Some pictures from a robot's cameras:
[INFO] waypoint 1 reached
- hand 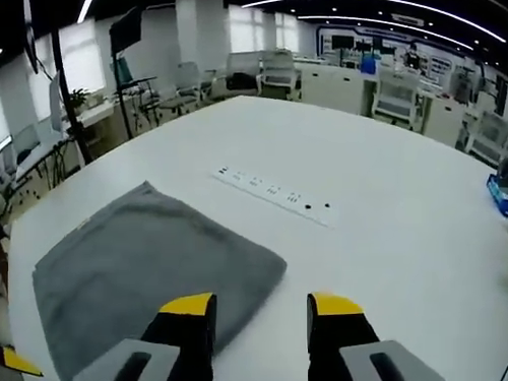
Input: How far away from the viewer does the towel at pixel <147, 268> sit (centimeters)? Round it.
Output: 26 cm
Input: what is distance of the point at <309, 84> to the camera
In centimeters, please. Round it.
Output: 238 cm
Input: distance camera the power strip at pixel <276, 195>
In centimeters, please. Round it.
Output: 38 cm
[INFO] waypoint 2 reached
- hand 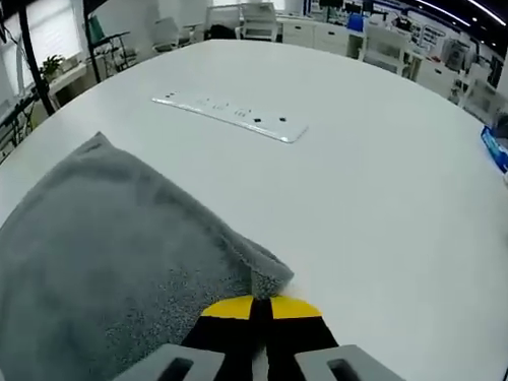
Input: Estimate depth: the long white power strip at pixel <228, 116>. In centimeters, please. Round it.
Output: 29 cm
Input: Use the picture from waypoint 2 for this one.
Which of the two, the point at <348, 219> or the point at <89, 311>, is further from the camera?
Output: the point at <348, 219>
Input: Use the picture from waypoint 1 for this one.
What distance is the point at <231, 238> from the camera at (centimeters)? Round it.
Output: 29 cm
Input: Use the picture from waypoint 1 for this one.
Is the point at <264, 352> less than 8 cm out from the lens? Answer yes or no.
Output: no
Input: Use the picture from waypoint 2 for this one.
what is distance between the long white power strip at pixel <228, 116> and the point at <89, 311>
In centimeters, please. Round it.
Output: 28 cm
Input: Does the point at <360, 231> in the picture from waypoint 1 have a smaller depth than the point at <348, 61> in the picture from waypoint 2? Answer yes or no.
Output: yes
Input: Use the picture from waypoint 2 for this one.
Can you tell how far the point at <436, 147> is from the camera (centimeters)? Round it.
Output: 25 cm
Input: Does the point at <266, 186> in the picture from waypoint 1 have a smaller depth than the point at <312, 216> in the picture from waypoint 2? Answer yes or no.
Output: no
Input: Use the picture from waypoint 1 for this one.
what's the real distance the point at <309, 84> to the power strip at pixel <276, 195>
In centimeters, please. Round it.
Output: 249 cm
